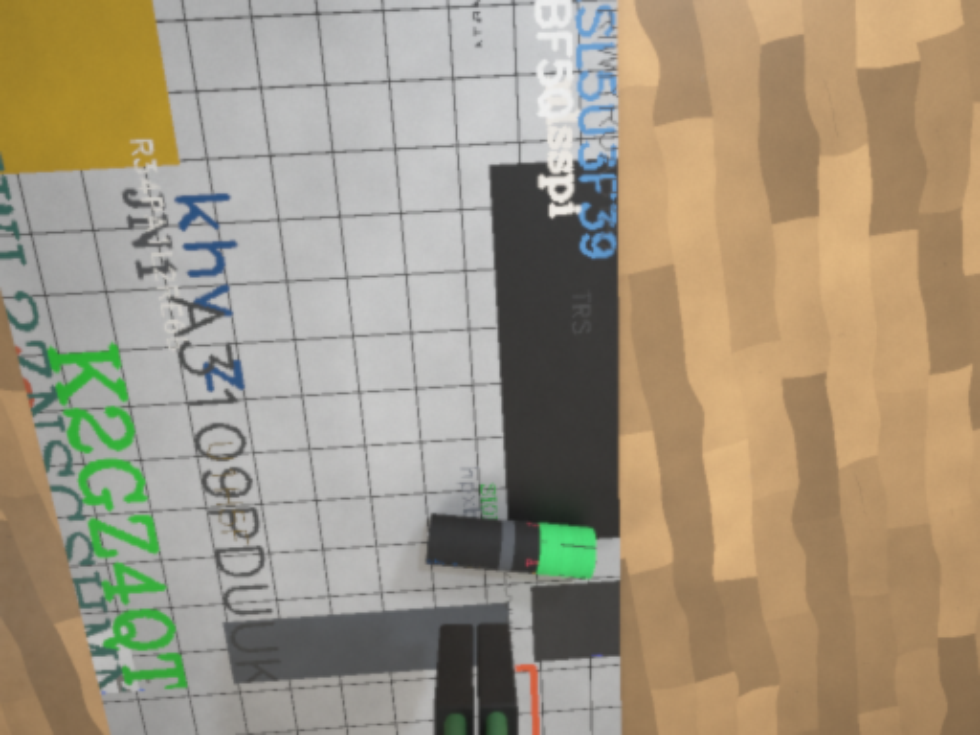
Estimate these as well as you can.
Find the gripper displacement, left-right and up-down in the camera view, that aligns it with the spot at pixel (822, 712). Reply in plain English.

Lining up the fingers on the spot at pixel (822, 712) means moving them 17 cm right and 13 cm down.

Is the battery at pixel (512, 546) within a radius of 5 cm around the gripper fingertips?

No

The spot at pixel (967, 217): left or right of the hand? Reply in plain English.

To reach the spot at pixel (967, 217), the hand has to go right.

